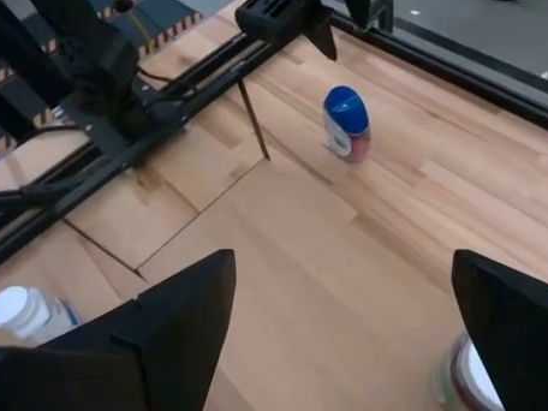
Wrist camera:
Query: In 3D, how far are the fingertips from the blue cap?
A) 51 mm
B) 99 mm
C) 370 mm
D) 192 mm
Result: C) 370 mm
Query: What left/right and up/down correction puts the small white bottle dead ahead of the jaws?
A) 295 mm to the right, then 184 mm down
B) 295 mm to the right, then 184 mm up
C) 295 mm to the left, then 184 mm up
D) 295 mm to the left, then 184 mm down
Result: D) 295 mm to the left, then 184 mm down
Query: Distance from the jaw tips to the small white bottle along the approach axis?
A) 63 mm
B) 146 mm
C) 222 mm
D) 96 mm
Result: C) 222 mm
